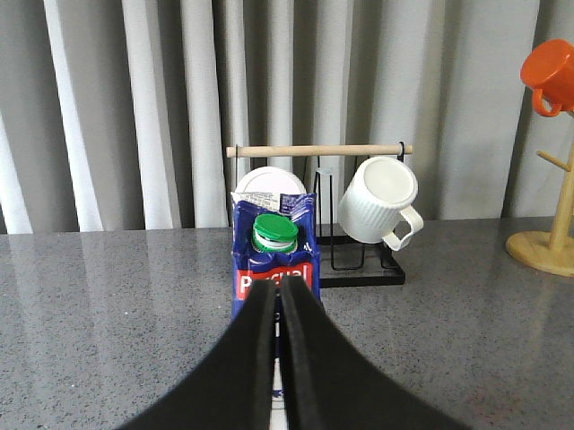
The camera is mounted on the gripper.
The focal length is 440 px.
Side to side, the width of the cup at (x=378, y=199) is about 3.9 inches.
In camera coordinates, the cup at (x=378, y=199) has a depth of 20.4 inches.
